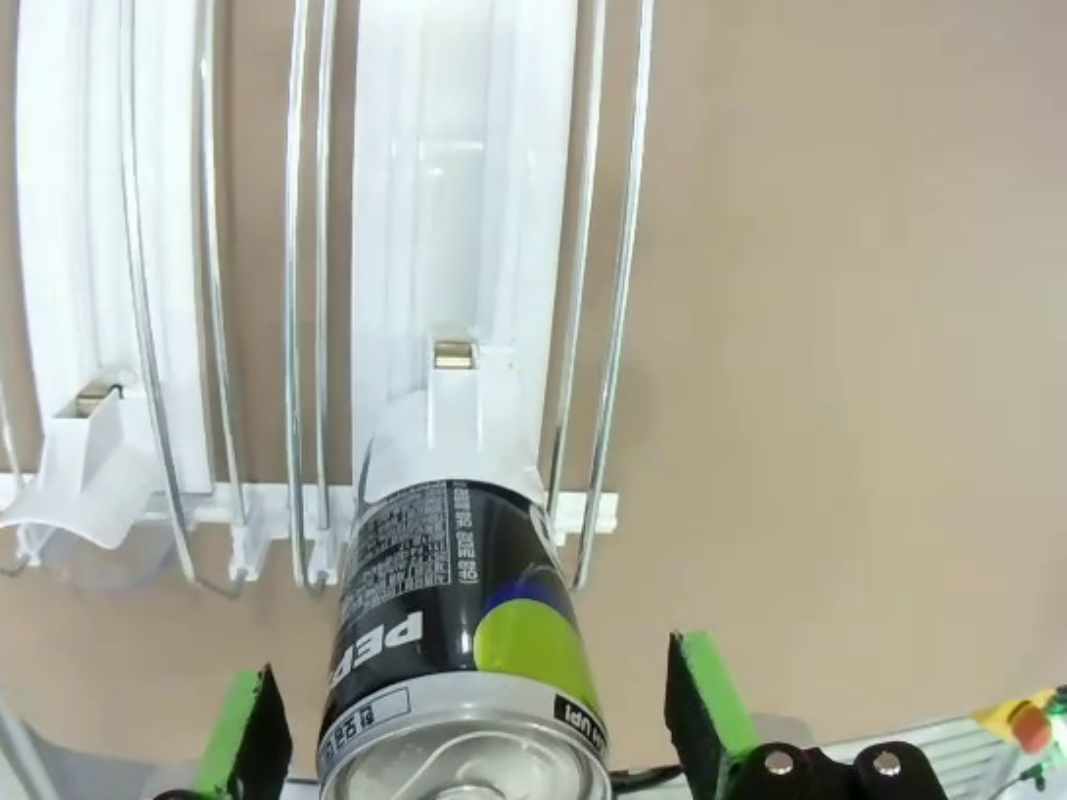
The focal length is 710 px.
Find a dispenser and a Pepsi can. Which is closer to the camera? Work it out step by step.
Dispenser: at (461, 200), depth ≈ 20.7 cm
Pepsi can: at (451, 628), depth ≈ 12.8 cm
Compare the depths: 12.8 < 20.7
Closer to the camera: Pepsi can
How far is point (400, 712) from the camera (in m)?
0.115
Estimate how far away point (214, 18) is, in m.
0.179
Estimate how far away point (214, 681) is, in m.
0.299
